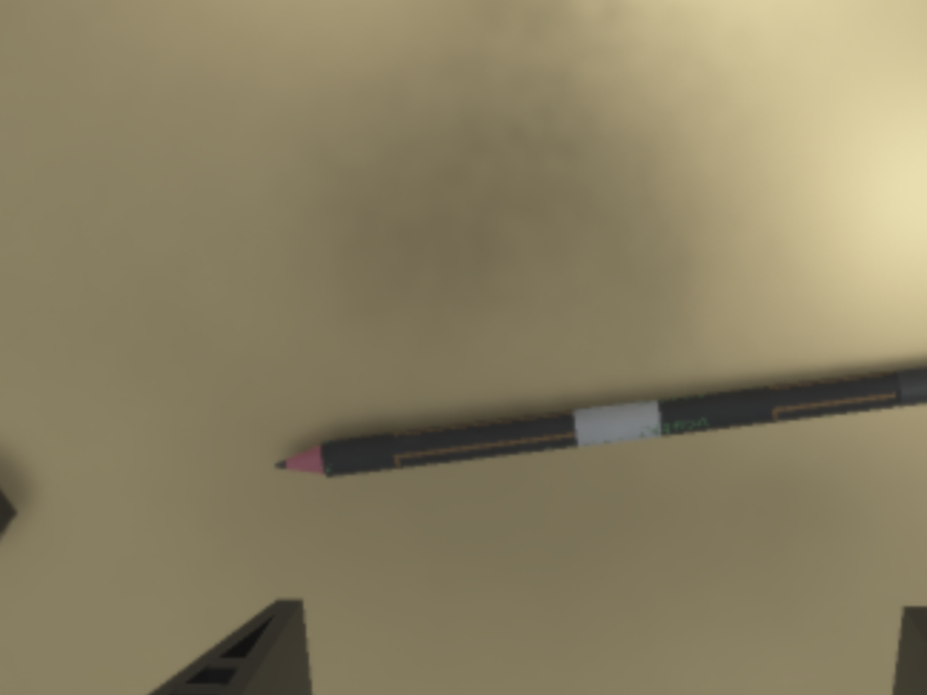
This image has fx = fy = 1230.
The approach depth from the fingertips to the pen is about 7.6 cm.
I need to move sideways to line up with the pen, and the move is 0.6 cm to the right.
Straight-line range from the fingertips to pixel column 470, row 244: 9.3 cm.
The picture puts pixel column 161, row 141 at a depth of 22.2 cm.
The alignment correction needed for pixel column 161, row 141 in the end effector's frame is 8.0 cm to the left and 6.0 cm up.
